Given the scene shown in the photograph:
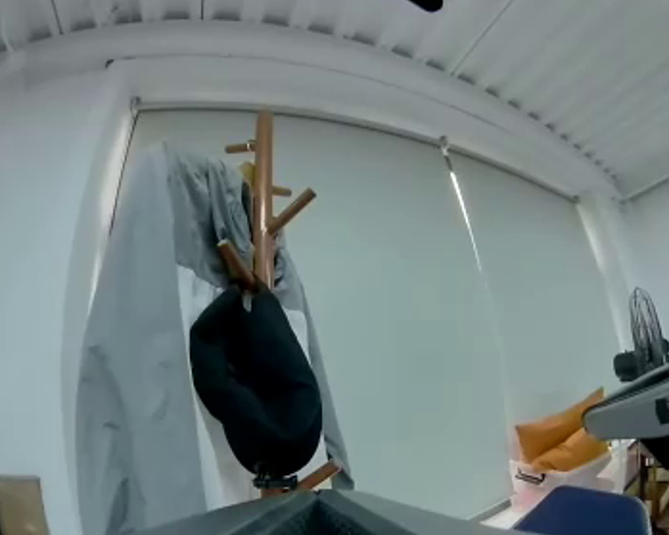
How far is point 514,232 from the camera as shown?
1.88 meters

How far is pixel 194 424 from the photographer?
0.16 metres

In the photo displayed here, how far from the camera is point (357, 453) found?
3.002 feet

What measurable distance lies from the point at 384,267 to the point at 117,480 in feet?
4.11

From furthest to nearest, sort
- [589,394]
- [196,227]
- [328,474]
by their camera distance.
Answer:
[589,394]
[196,227]
[328,474]

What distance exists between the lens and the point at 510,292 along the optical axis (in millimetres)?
1611

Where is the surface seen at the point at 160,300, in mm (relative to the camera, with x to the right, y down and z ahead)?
(-126, 18, 190)

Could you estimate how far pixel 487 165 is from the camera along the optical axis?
2.09 meters

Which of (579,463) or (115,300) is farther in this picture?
(579,463)

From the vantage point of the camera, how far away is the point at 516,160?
7.124 feet

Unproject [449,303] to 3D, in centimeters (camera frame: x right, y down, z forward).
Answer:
(56.5, 16.2, 137.6)

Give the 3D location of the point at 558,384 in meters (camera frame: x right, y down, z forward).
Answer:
(1.467, 0.663, 1.508)

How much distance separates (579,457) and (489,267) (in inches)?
43.26

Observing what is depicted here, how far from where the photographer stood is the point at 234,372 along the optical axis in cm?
29.5

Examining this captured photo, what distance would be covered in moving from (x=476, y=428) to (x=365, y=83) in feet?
6.14

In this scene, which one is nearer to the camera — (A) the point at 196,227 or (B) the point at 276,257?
(A) the point at 196,227

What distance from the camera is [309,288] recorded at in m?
1.13

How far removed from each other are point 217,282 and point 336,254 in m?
0.90

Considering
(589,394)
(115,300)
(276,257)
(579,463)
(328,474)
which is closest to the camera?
(115,300)

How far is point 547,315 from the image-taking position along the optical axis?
1.70m

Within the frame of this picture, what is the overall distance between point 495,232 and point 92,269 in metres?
2.06

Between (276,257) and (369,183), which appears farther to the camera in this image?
(369,183)

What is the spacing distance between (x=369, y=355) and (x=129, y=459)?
3.410 ft
